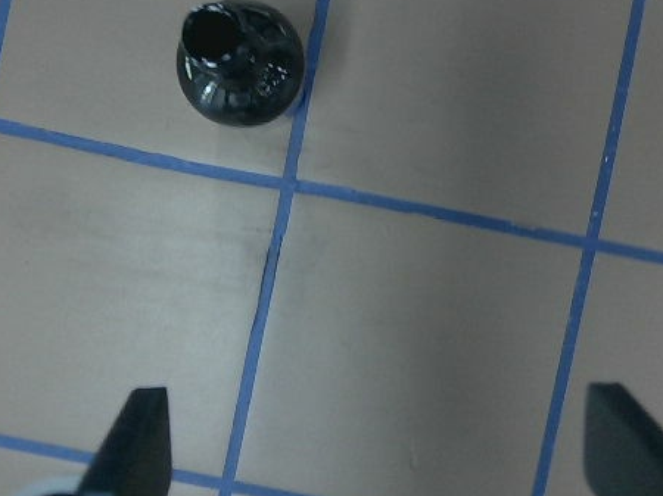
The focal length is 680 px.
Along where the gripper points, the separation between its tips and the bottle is 213 mm.
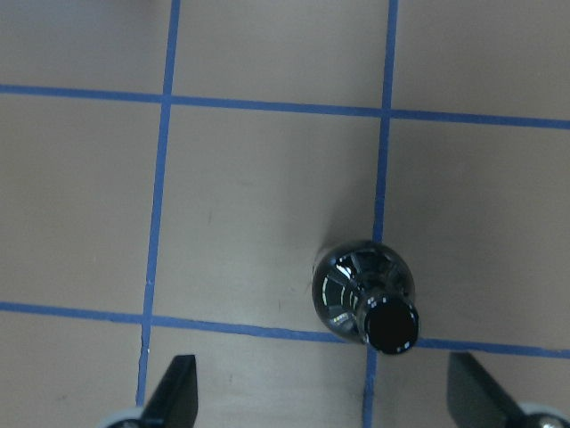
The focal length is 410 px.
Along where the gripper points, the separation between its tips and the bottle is 131 mm.
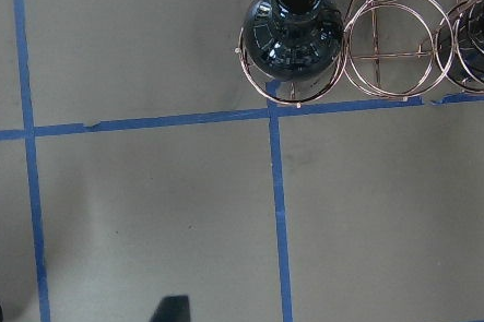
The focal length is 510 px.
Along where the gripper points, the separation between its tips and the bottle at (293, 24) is 132 mm.
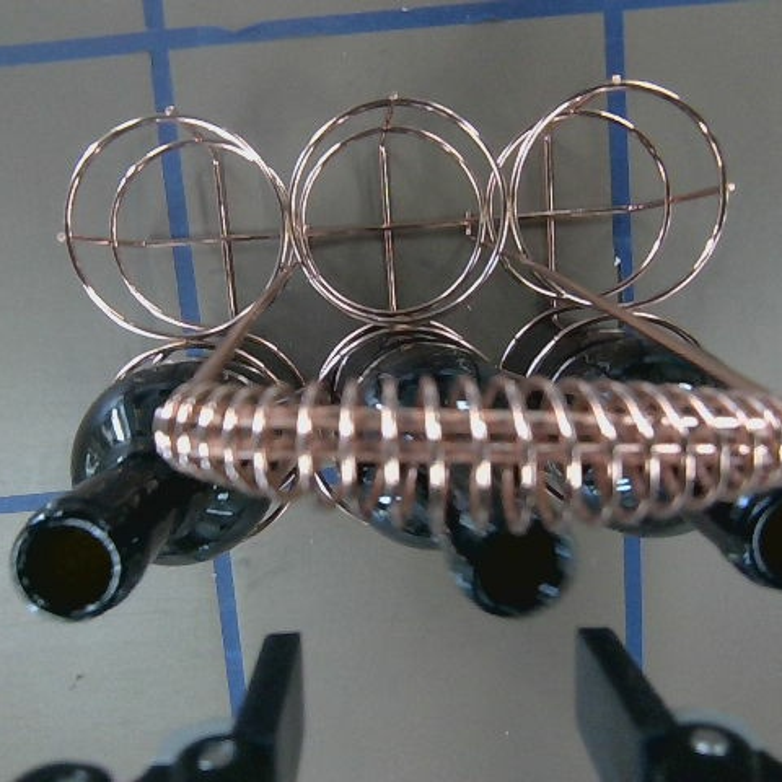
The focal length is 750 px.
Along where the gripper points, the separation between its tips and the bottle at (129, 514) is 18 mm.
